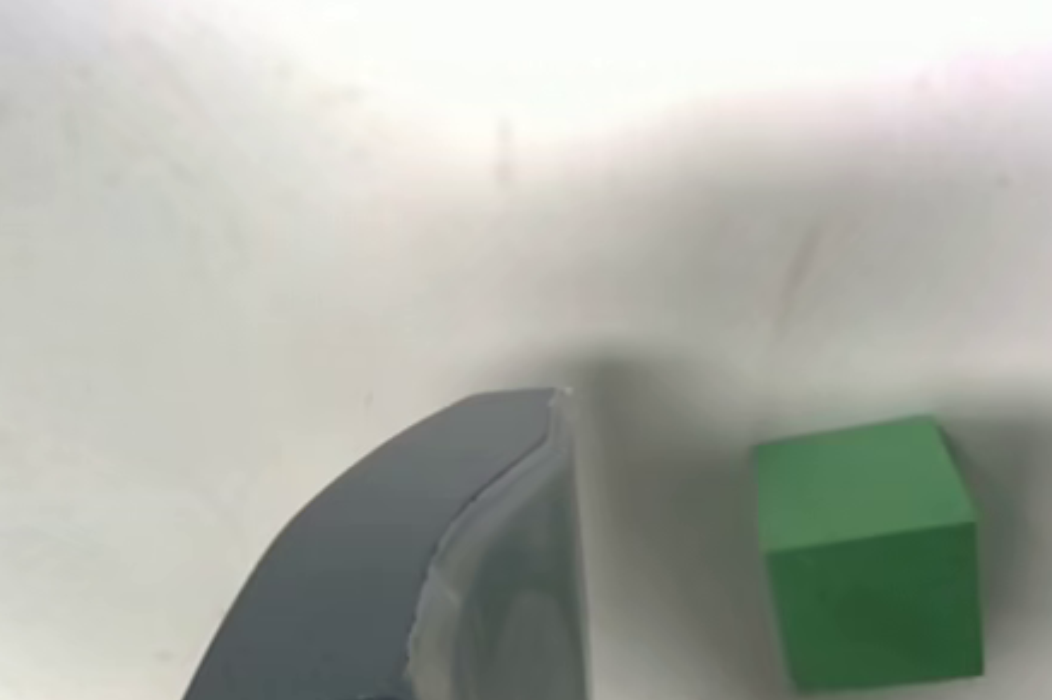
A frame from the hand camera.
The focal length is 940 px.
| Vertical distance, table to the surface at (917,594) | 38 mm |
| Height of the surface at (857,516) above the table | 31 mm |
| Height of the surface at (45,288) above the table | 0 mm |
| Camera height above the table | 181 mm |
